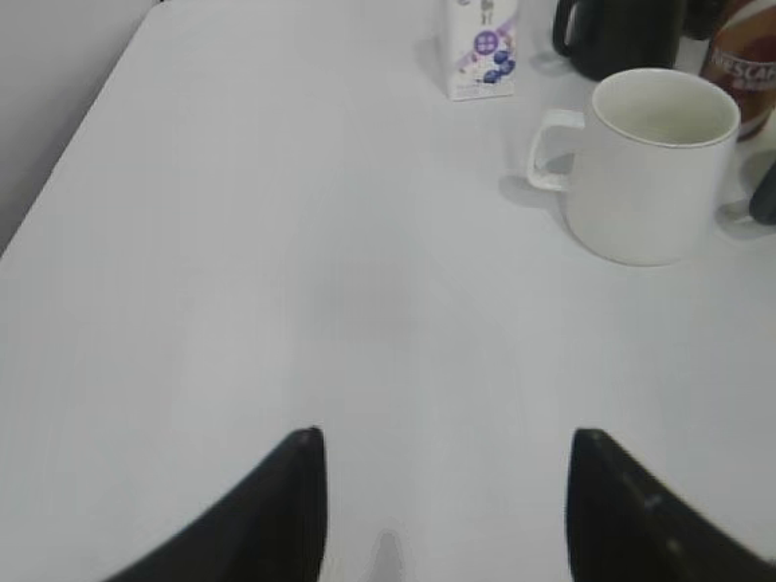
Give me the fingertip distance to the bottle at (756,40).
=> 17 in
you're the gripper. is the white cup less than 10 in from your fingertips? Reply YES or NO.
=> NO
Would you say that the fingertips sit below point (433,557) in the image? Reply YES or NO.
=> NO
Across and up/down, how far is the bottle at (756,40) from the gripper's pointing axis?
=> right 8 in, up 3 in
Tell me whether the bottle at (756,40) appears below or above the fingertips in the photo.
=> above
